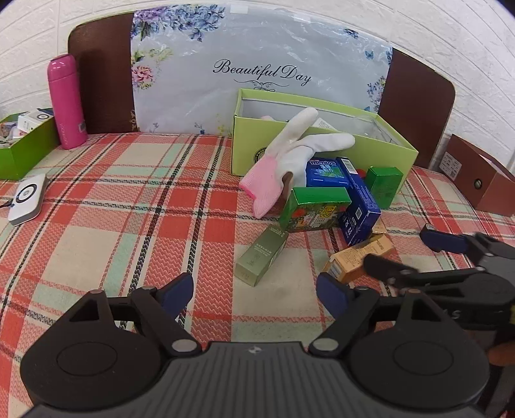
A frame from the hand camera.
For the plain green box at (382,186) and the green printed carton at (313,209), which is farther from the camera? The plain green box.
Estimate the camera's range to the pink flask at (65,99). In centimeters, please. Somewhere near 30.2 centimeters.
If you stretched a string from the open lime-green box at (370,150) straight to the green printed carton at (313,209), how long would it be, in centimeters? It's about 14.5 centimeters.
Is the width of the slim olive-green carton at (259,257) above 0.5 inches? Yes.
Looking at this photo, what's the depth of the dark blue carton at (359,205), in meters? About 0.239 meters from the camera.
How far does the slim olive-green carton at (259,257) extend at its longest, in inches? 2.6 inches, roughly.
